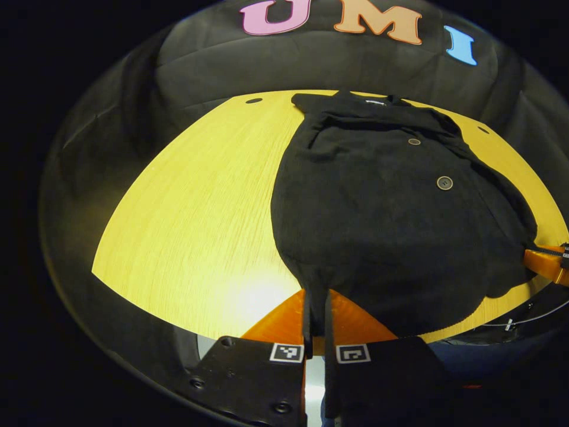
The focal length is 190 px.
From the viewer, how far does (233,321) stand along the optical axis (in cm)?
12.9

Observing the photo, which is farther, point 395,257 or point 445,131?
point 445,131

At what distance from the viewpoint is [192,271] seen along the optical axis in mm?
163

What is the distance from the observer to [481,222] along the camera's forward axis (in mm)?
122

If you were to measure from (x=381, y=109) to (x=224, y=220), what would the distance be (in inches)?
14.59

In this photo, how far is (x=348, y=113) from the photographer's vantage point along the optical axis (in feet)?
0.93

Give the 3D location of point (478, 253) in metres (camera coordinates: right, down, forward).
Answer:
(0.187, 0.046, 0.106)

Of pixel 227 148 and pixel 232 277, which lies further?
pixel 227 148

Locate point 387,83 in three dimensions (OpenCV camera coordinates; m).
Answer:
(0.359, -0.583, 0.481)

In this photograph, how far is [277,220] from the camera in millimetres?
181

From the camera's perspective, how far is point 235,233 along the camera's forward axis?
185mm

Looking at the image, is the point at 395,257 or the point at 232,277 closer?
the point at 395,257

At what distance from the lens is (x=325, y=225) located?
0.17 meters

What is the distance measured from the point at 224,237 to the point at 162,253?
3.41 inches

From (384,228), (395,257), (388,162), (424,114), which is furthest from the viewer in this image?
(424,114)

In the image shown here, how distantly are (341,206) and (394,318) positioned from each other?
127mm

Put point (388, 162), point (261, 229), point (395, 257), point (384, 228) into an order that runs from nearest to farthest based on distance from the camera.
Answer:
point (395, 257)
point (384, 228)
point (261, 229)
point (388, 162)

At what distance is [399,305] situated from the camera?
4.30 inches

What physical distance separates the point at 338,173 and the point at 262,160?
111 mm

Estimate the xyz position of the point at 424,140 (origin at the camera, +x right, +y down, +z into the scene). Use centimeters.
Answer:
(24.0, -15.4, 24.4)

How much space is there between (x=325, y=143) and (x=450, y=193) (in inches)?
7.54

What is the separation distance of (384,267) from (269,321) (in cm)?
10.0

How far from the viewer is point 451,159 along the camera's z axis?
20.0 cm
